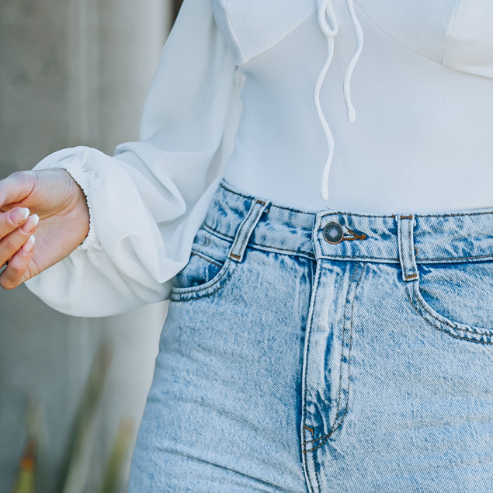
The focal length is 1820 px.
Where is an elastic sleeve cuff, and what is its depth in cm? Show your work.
Location: (85, 187)
Opposite edges: (77, 159), (92, 250)
Apparent size = sqrt((92 - 77)^2 + (250 - 159)^2) = 92 px
Actual size: about 7.8 cm
Depth = focal length * actual size / apparent size = 1820 * 7.8 / 92 = 154.3 cm
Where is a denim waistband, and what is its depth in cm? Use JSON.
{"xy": [372, 231], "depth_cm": 144.3}
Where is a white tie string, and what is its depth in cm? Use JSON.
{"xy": [331, 24], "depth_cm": 149.1}
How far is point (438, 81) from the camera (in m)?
1.47
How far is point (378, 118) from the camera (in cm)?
148.5
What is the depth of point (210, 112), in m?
1.66
